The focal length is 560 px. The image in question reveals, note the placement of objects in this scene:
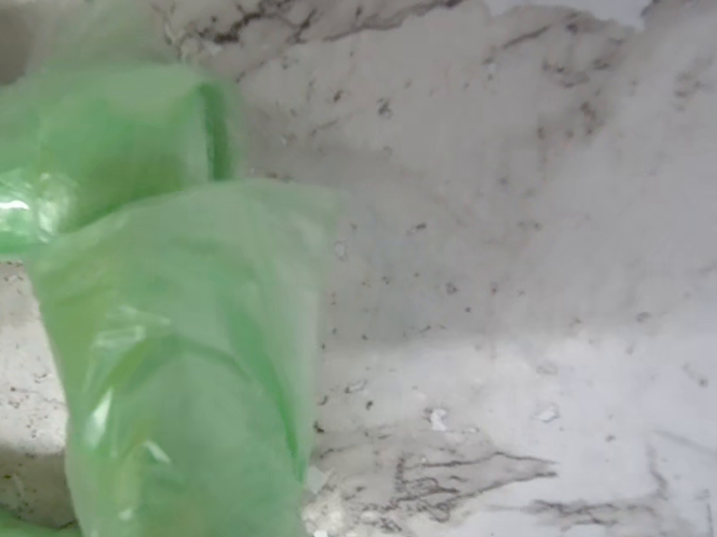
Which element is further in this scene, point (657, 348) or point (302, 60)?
point (657, 348)

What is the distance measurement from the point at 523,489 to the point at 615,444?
0.024 metres

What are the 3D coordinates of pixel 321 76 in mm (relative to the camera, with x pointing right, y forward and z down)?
(-10, 132, -40)

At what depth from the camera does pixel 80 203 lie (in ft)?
0.316

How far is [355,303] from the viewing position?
0.142m

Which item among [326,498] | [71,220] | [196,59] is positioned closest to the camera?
[71,220]

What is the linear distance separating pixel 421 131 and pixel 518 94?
2.1 cm

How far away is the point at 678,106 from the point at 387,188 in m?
0.061

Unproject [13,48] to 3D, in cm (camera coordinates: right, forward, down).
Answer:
(-8.0, 12.1, -4.9)

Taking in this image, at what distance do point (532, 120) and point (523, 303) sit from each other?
3.9cm

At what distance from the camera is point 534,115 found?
0.460 feet

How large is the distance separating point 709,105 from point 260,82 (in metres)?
0.095

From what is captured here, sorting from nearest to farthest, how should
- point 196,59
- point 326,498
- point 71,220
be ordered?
point 71,220, point 196,59, point 326,498

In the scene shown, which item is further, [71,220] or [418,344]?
[418,344]

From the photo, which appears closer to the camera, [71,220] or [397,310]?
[71,220]

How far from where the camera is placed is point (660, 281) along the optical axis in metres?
0.150

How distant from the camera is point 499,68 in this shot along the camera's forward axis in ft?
0.451

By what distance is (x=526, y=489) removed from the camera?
15.6 centimetres

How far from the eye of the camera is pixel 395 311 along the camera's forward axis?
144mm

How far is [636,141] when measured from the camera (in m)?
0.144

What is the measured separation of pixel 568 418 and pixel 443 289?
0.146 ft

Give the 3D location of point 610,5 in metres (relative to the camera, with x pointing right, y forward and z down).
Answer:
(0.049, 0.138, -0.050)

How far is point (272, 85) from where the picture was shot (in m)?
0.131
